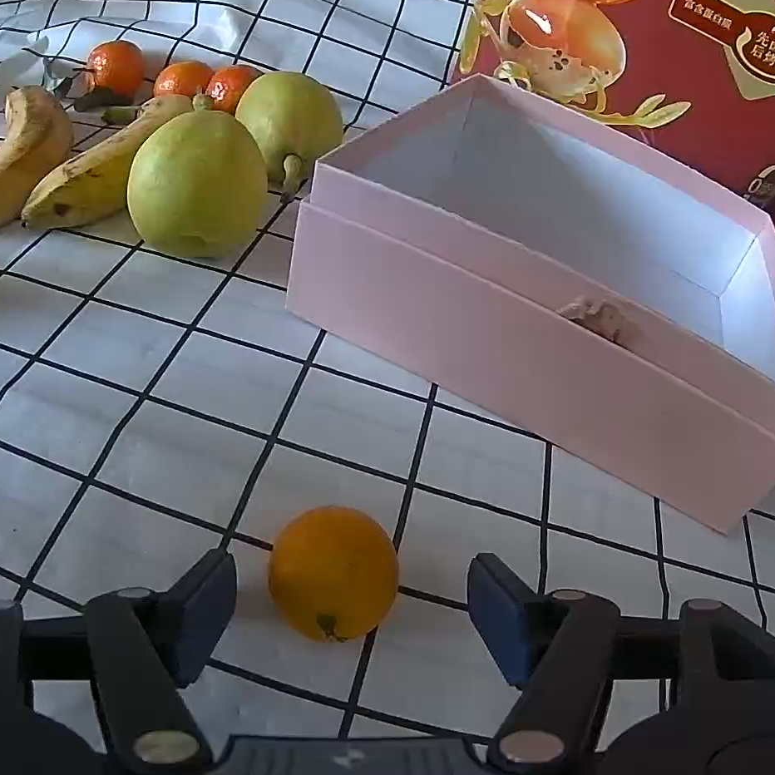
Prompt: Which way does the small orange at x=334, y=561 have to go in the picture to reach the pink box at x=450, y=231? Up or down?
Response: up

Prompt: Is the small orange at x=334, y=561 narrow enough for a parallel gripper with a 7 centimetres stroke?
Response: yes

